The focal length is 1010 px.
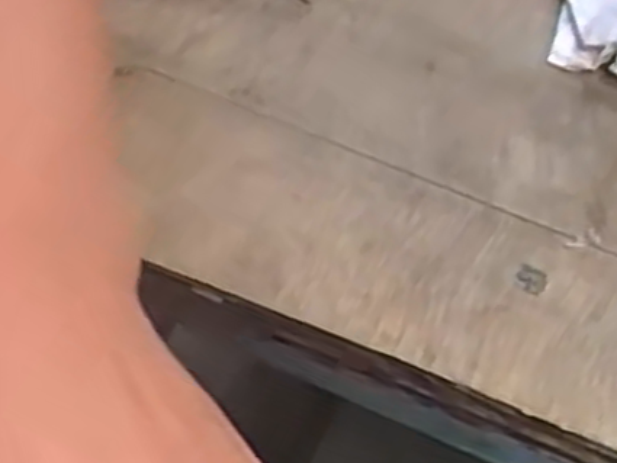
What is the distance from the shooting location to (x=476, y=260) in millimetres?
243

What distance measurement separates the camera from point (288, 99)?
0.265 meters

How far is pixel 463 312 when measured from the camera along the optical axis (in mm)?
234

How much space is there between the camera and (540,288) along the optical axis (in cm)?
24.1

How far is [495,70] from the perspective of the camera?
28.4 cm

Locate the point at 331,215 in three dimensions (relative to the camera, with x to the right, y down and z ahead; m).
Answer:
(0.006, -0.004, 0.248)

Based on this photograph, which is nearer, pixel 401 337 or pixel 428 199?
pixel 401 337

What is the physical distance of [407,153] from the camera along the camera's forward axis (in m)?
0.259

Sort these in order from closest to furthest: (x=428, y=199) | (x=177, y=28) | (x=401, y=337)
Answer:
1. (x=401, y=337)
2. (x=428, y=199)
3. (x=177, y=28)

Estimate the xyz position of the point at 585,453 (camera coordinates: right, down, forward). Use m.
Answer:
(0.061, 0.049, 0.223)

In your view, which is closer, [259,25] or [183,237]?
[183,237]

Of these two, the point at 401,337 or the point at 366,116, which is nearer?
the point at 401,337

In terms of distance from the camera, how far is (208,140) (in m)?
0.255

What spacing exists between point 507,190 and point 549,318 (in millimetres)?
40

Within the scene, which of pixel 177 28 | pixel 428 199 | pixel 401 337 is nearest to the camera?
pixel 401 337

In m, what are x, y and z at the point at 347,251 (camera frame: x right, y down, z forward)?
(0.009, 0.005, 0.241)

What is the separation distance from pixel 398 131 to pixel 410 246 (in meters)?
0.035

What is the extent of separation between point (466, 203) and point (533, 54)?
0.061 m

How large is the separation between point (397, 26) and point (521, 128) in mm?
48

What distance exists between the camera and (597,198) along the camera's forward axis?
0.857ft

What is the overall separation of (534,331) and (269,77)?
97 millimetres

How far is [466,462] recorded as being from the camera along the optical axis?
0.936ft

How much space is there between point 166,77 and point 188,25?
0.023 metres
